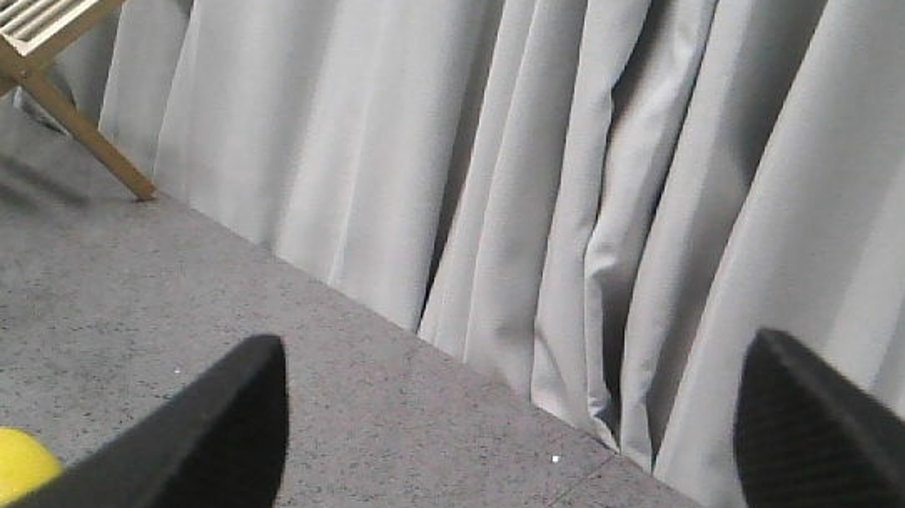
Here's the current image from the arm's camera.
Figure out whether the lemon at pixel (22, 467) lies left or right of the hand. left
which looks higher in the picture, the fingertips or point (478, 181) point (478, 181)
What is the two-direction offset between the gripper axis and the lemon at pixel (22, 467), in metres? 0.198 left; 0.155 down
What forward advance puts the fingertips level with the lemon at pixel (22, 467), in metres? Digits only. 0.168
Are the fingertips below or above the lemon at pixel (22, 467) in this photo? above
